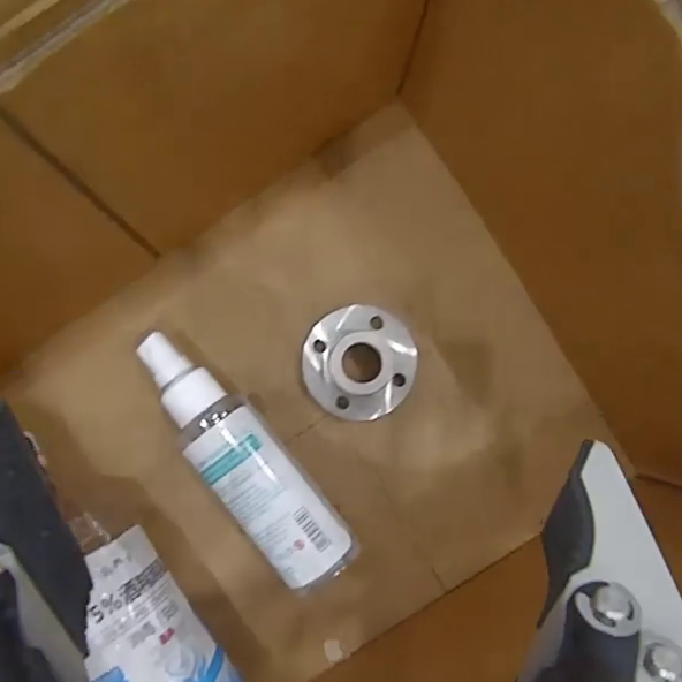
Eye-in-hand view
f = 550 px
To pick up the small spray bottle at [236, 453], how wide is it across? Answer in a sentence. A grasp on the small spray bottle at [236, 453] requires a jaw opening of about 3.7 cm.
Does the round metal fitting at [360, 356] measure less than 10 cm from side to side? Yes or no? Yes.
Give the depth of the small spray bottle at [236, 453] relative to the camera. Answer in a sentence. The depth of the small spray bottle at [236, 453] is 24.0 cm.
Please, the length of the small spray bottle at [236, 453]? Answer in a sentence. Physically, the small spray bottle at [236, 453] is about 13.9 cm in length.
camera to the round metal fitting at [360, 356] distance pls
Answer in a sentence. The range from the camera to the round metal fitting at [360, 356] is 26.6 cm.
